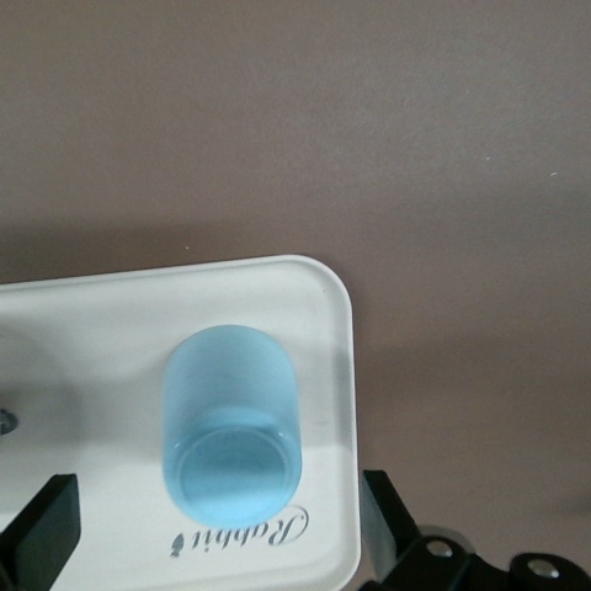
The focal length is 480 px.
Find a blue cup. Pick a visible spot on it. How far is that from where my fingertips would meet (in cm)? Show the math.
Where the fingertips would meet: at (222, 481), depth ≈ 16.4 cm
Blue cup: at (230, 387), depth ≈ 20.3 cm
Forward = object depth - fingertip depth = 20.3 - 16.4 = 3.9 cm
Right of the fingertips ≈ 0.1 cm
Down from the fingertips ≈ -2.6 cm
Distance = √(forward² + right² + down²) = √(3.9² + 0.1² + (-2.6)²) = 4.7 cm
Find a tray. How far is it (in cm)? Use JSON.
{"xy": [72, 351], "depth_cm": 25.5}
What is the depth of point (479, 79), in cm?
24.0
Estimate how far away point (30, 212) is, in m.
0.237
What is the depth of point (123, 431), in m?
0.268
